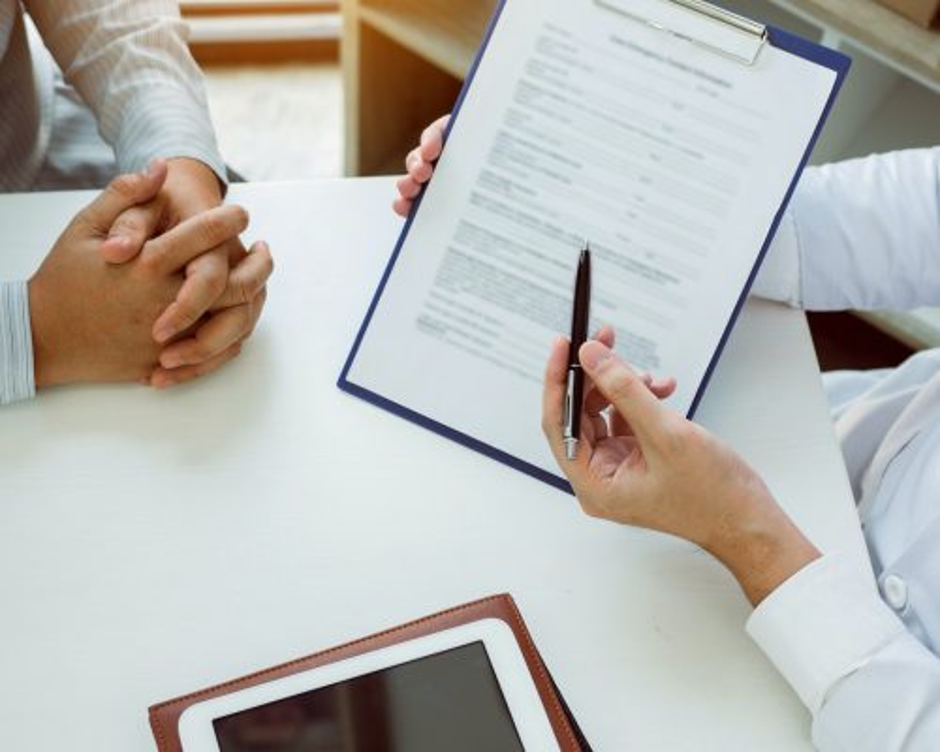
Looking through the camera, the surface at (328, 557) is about 100.9 cm away.
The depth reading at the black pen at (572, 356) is 100.2 cm.
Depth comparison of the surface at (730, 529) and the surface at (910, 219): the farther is the surface at (910, 219).
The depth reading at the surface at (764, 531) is 99.2 cm.
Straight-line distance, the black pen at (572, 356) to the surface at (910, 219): 31.8 cm.
